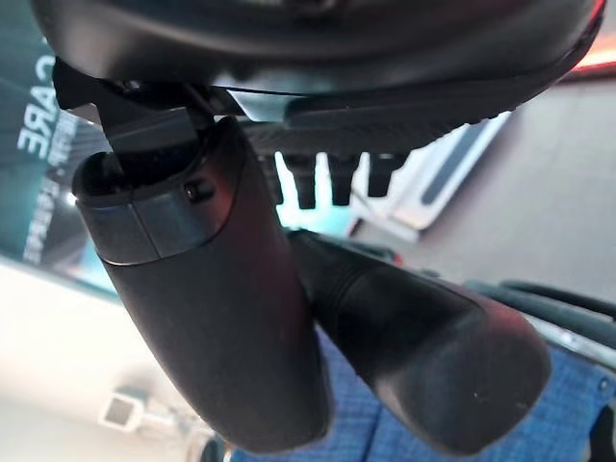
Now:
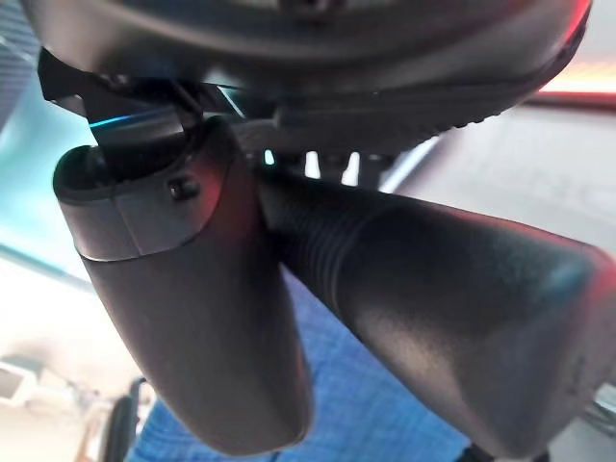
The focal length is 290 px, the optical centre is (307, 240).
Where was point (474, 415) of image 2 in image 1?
on the gripper
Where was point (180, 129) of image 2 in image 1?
moved
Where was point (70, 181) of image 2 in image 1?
on the gripper
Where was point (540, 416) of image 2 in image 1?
on the gripper
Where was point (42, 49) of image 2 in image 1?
on the gripper
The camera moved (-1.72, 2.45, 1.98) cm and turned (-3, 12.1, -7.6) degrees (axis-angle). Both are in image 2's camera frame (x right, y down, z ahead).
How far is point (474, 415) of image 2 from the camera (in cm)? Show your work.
Same point in image 1: it moves with the camera, so can't triangulate
Estimated depth ≈ 4.0 cm
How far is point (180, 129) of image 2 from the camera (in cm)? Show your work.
Same point in image 1: it moved, so can't triangulate
Estimated depth ≈ 5.4 cm
